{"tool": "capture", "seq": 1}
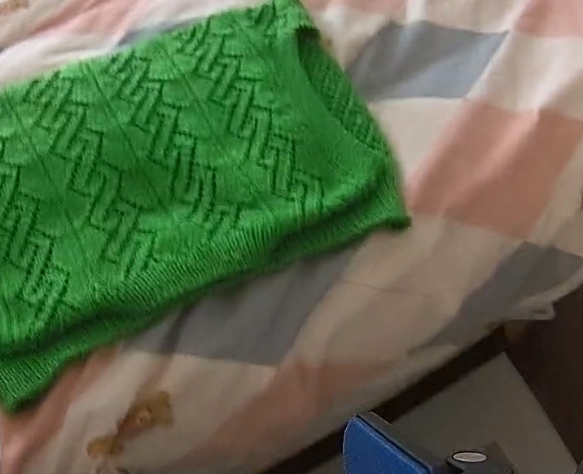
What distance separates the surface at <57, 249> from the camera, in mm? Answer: about 417 mm
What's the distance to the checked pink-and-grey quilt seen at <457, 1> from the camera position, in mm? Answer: about 616 mm
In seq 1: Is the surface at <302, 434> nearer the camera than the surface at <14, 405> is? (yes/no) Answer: no
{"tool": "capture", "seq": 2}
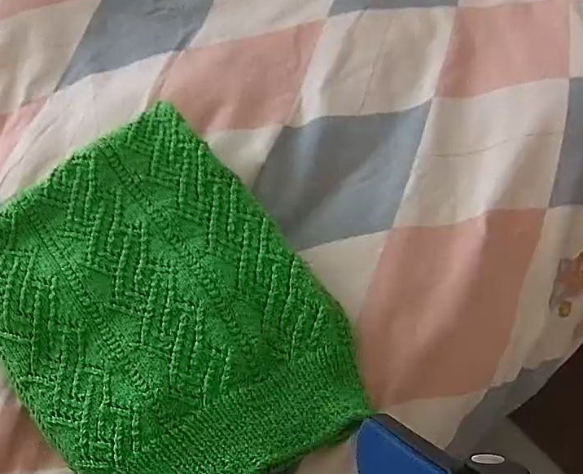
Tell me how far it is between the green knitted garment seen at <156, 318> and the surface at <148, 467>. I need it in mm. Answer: about 94 mm
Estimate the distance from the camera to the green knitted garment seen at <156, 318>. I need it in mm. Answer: about 370 mm
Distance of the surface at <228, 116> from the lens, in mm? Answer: about 501 mm
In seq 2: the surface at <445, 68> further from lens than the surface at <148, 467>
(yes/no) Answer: yes
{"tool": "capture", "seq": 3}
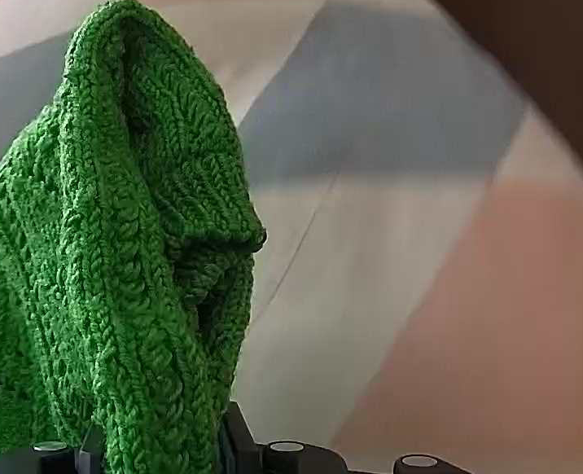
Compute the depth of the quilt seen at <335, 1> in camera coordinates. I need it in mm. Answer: about 311 mm
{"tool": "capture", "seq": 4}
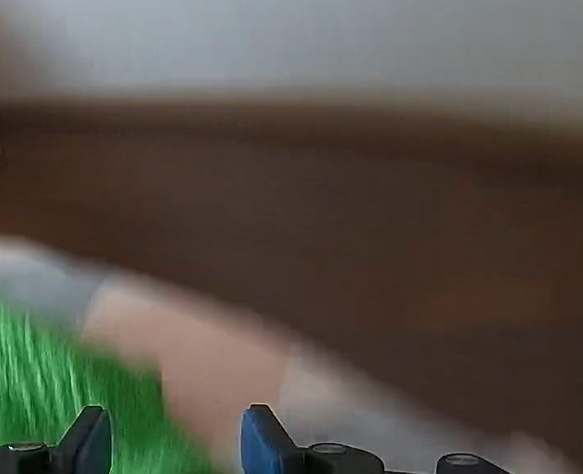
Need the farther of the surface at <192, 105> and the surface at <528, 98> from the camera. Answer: the surface at <192, 105>
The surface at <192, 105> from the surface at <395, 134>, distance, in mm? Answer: about 492 mm
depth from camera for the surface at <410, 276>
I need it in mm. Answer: about 962 mm
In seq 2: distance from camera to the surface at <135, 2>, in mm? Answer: about 600 mm
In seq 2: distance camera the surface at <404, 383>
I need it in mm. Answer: about 382 mm
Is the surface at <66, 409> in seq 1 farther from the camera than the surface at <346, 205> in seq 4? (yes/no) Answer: no
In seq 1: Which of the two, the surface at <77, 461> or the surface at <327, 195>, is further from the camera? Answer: the surface at <327, 195>
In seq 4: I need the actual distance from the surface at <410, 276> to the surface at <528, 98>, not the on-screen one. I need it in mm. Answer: about 384 mm
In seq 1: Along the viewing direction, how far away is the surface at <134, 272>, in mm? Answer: about 406 mm
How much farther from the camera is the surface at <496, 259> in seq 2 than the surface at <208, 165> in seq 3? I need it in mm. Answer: 290 mm
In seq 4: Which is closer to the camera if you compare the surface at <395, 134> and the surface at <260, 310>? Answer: the surface at <260, 310>
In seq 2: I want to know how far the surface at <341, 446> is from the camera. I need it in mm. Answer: about 363 mm
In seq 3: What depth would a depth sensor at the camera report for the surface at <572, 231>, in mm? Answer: about 243 mm
